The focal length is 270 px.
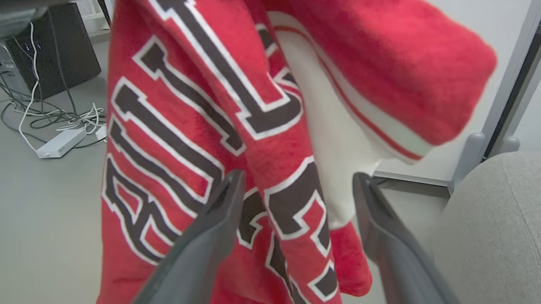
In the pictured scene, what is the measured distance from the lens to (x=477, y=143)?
63.2 cm

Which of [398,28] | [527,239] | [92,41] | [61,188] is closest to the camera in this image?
[398,28]

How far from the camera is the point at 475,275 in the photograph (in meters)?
0.30

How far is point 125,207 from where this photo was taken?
11.1 cm

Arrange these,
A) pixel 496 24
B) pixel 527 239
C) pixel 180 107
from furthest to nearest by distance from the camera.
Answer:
pixel 496 24 → pixel 527 239 → pixel 180 107

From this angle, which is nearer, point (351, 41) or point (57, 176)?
point (351, 41)

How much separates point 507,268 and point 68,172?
49.48 inches

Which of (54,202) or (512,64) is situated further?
(54,202)

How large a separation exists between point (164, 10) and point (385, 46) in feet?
0.21

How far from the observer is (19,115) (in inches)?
59.54

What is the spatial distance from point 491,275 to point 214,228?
35.0 centimetres

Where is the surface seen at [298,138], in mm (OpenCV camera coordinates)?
(10, -5, 92)

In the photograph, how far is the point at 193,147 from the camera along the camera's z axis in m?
0.10

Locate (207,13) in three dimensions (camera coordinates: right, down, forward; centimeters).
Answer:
(-1.8, -4.0, 8.2)

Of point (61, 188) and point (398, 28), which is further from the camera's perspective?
point (61, 188)

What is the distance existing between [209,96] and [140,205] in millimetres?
51

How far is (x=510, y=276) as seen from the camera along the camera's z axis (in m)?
0.24

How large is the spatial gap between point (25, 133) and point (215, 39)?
1664mm

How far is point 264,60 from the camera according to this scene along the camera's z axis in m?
0.09

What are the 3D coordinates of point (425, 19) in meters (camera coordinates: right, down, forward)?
(0.043, -0.037, 0.071)

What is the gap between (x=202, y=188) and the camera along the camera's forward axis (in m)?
0.10

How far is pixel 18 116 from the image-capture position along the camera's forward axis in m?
1.50

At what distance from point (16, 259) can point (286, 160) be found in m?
0.95
